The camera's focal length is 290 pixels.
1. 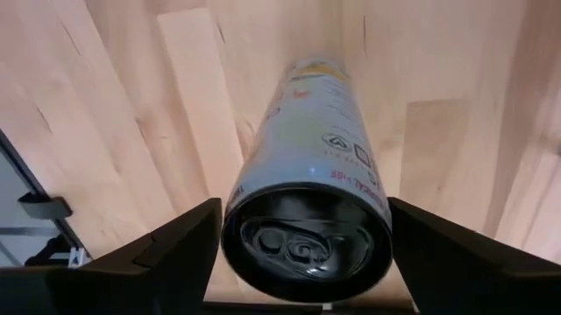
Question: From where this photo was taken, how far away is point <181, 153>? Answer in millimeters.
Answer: 266

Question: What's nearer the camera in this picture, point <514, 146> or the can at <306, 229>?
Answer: can at <306, 229>

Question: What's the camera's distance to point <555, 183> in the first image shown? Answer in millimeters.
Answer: 234

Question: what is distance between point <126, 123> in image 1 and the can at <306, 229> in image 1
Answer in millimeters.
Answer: 226

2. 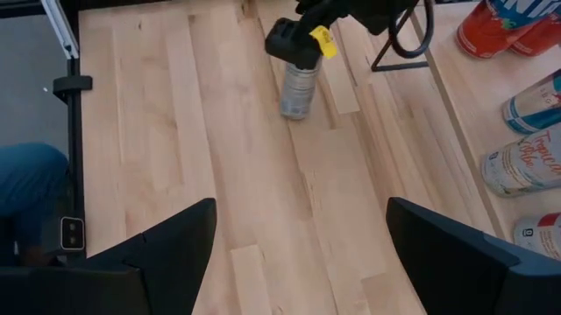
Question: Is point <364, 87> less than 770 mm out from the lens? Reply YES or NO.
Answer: YES

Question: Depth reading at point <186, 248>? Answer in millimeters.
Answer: 79

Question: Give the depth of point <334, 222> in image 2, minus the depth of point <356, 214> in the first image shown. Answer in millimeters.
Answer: 356

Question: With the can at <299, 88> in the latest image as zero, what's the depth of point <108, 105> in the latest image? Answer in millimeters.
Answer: 82

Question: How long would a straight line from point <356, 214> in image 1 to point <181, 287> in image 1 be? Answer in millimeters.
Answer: 53

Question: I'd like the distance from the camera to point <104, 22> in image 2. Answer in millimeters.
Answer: 526

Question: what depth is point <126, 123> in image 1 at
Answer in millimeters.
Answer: 255

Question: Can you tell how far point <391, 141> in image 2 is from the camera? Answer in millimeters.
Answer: 494

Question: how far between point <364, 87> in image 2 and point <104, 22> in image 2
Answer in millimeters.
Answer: 502

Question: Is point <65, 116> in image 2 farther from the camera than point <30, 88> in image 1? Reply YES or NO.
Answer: YES

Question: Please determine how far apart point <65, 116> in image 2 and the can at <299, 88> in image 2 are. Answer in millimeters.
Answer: 386

